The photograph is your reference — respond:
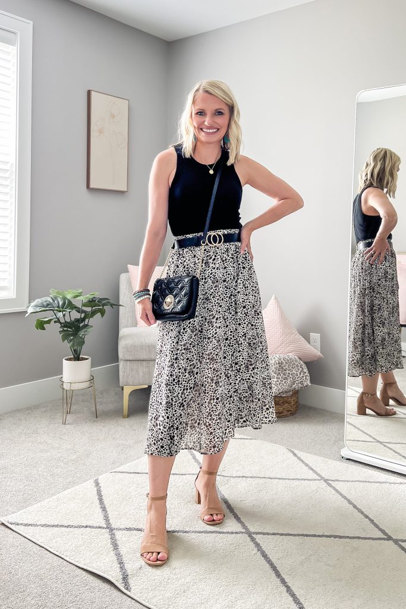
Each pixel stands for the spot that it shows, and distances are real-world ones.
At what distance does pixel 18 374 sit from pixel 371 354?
2055 millimetres

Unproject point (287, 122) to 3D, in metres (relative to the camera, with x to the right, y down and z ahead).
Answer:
(0.53, -1.14, 3.36)

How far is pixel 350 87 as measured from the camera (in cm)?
306

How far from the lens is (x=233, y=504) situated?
80.9 inches

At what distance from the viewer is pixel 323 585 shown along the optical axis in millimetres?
1562

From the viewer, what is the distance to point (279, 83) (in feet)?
11.1

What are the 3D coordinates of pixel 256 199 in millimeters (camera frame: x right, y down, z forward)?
(357, -700, 3564)

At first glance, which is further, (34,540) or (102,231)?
(102,231)

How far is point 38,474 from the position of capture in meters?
2.30

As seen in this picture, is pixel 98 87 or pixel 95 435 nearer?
pixel 95 435

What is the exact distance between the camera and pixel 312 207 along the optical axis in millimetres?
3293

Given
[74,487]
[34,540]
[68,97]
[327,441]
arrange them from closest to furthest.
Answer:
[34,540]
[74,487]
[327,441]
[68,97]

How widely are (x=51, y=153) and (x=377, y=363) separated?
2.26 meters

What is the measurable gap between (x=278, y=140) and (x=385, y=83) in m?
0.73

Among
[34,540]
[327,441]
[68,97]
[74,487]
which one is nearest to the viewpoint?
[34,540]

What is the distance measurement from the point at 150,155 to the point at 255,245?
42.0 inches

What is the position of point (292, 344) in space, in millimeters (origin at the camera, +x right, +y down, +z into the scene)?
(536, 241, 3211)

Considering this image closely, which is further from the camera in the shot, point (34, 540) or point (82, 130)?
point (82, 130)

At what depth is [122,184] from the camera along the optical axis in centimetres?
371

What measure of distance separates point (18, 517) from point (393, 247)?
185 centimetres

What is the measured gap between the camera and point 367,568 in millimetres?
1655

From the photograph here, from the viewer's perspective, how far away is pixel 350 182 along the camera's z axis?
10.3 ft

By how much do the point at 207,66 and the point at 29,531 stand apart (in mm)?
3154
